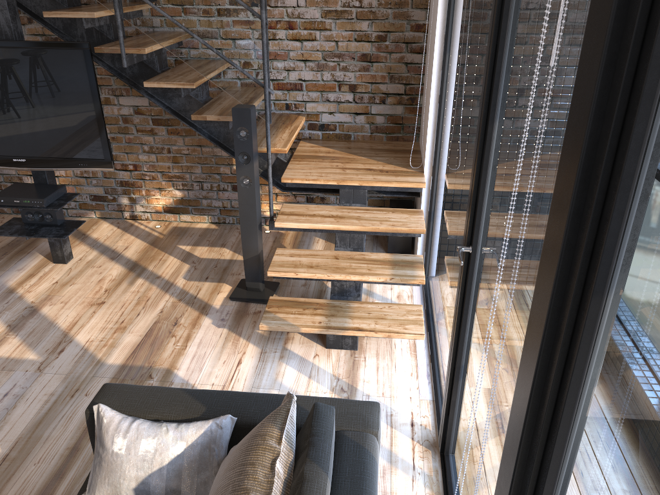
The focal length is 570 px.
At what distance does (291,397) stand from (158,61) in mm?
2702

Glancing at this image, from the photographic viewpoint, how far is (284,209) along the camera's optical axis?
11.6ft

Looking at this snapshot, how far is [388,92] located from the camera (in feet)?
13.4

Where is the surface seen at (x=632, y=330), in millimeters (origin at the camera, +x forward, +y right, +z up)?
(773, 409, -101)

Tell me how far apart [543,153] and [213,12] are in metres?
2.37

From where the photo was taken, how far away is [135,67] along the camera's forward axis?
147 inches

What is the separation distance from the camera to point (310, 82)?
4.11 m

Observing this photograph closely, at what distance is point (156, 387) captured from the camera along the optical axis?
2012 millimetres

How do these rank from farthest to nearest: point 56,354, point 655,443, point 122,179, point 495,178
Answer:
1. point 122,179
2. point 56,354
3. point 495,178
4. point 655,443

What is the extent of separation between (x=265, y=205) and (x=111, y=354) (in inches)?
73.4

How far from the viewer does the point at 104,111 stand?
436 cm

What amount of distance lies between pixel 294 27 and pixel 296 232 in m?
1.52

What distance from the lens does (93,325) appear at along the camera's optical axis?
3.38 meters

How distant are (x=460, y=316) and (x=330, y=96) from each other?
2452mm

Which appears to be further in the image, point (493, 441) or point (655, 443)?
point (493, 441)

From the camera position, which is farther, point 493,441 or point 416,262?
point 416,262

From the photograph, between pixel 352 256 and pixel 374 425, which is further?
pixel 352 256

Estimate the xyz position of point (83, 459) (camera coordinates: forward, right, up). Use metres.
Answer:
(2.47, -1.06, -0.88)

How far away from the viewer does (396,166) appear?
3.72 m

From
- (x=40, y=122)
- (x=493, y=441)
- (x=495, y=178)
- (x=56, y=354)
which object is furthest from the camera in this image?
(x=40, y=122)

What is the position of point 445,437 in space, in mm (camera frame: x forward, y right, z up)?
(2464, 499, -783)

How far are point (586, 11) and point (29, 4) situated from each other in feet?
12.1

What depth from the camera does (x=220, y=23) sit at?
3072mm
